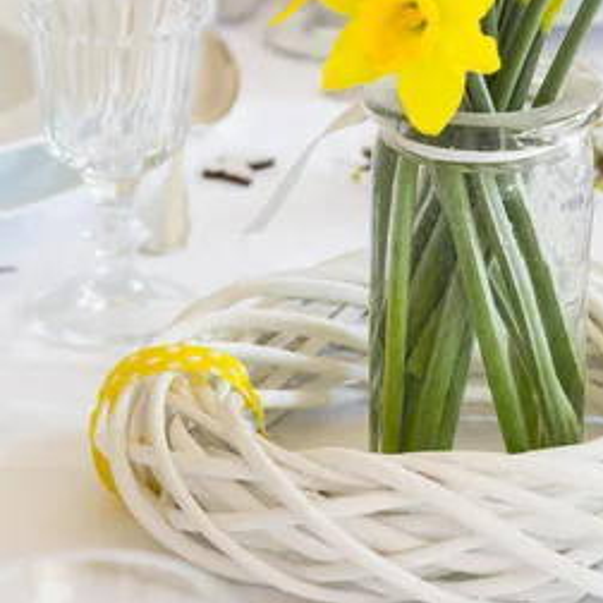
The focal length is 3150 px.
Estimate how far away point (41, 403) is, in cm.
127.1
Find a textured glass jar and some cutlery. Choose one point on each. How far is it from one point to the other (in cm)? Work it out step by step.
Textured glass jar: at (482, 269), depth ~ 113.5 cm
Cutlery: at (202, 116), depth ~ 155.5 cm
Offset in the image plane ~ 14.8 cm
Depth offset = 155.5 - 113.5 = 42.0 cm
Total distance = sqrt(offset in the image plane**2 + depth offset**2) = sqrt(14.8**2 + 42.0**2) = 44.5 cm
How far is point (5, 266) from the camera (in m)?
1.393
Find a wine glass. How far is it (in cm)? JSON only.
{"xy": [113, 92], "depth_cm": 134.3}
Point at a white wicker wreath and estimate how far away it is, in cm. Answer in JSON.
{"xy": [458, 498], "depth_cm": 110.2}
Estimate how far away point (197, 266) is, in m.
1.402
